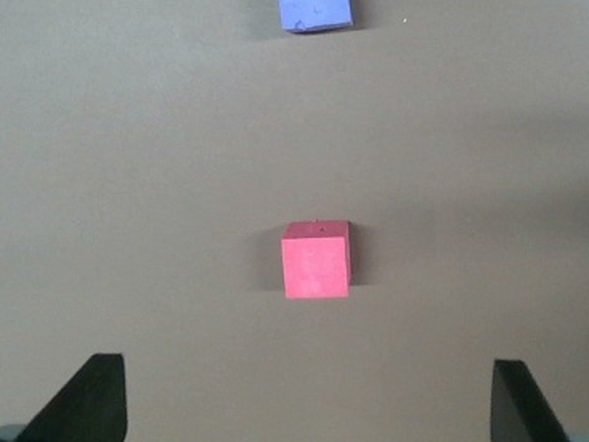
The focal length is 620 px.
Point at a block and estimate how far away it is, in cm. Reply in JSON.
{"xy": [316, 248], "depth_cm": 58.2}
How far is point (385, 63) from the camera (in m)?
0.609
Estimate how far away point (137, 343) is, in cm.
66.5
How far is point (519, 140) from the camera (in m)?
0.616
